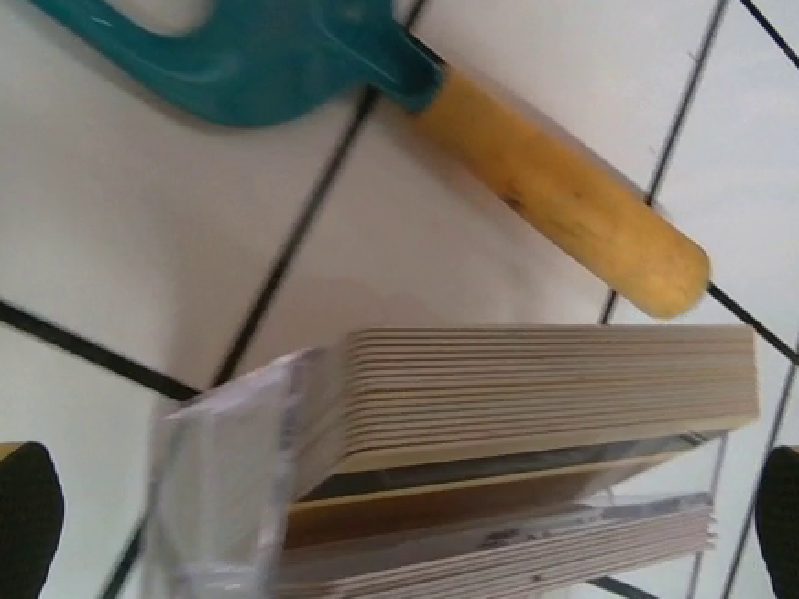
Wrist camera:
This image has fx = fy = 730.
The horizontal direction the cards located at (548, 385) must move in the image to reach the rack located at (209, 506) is left.
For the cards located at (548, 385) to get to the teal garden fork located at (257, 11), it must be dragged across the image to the left.
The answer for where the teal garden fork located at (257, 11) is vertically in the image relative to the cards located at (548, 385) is up.
